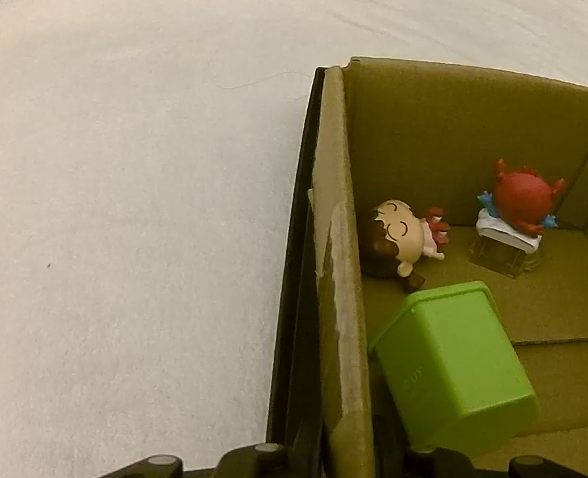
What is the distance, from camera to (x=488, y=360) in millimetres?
154

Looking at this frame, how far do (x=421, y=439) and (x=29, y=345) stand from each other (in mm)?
195

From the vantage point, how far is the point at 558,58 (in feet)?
1.18

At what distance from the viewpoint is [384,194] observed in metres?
0.23

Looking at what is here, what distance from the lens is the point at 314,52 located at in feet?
1.15

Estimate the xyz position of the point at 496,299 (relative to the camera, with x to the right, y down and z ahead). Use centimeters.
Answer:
(9.8, 2.8, 22.1)

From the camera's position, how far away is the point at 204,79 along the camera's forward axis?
333 mm

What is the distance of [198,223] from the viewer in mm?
261

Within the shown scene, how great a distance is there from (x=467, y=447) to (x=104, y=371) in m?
0.17

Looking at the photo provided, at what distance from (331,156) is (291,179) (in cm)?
12.0

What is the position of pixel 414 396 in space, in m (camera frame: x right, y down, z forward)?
(0.042, 0.055, 0.163)

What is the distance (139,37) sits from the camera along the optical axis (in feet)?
1.22

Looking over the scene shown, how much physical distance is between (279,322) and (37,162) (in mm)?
209

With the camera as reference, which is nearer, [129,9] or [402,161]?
[402,161]

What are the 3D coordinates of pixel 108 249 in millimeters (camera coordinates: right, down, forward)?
(-101, 4, 253)

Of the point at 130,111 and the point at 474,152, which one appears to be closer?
the point at 474,152

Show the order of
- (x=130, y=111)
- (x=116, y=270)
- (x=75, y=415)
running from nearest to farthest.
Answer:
(x=75, y=415) < (x=116, y=270) < (x=130, y=111)

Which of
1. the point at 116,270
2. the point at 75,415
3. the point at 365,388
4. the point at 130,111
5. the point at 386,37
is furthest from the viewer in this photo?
the point at 386,37

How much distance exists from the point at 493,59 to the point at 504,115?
19.4cm

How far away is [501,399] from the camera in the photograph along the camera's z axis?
143 mm

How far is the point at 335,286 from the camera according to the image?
0.412ft

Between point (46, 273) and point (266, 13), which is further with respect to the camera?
point (266, 13)

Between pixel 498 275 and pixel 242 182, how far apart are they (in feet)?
0.48
